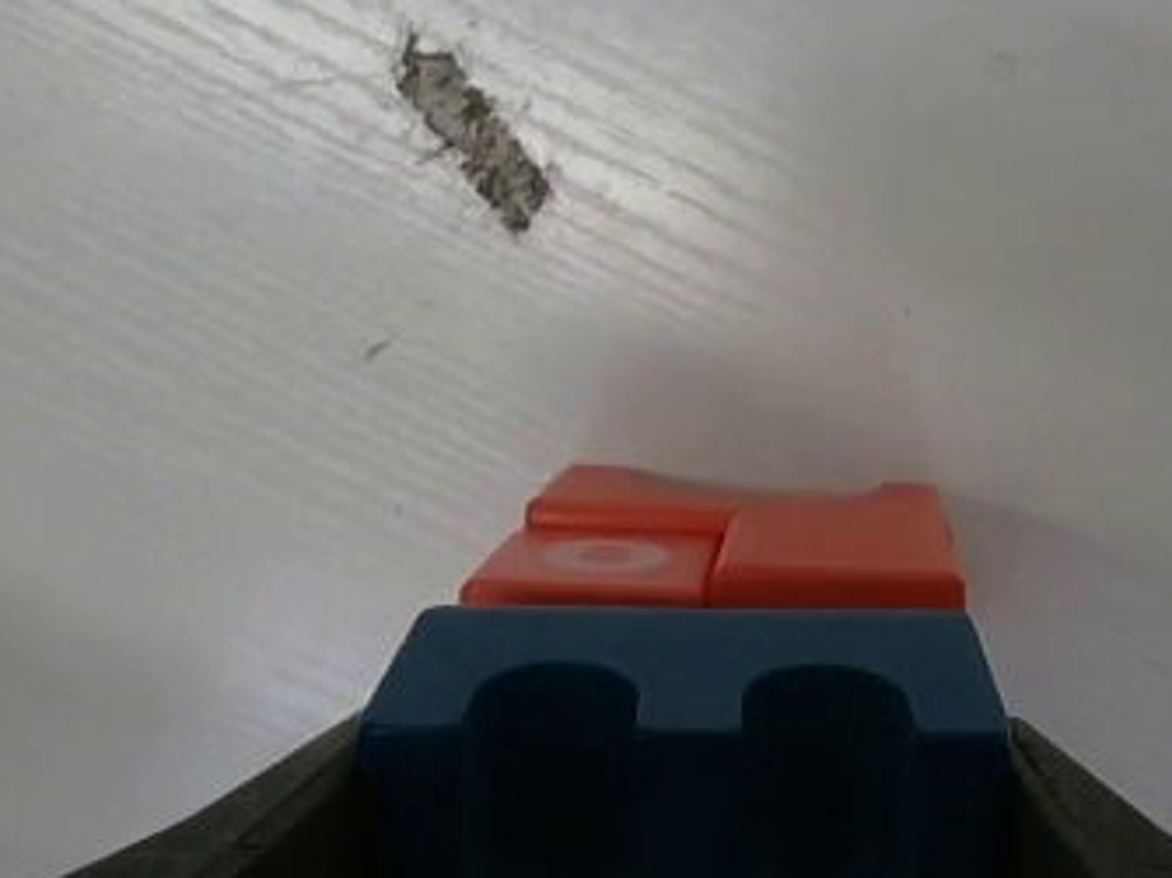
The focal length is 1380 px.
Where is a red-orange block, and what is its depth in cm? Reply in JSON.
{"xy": [547, 564], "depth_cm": 17.2}
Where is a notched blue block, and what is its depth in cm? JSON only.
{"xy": [694, 781], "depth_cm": 12.9}
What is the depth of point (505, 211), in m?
0.208
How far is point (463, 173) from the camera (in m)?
0.207
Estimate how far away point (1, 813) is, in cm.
24.1
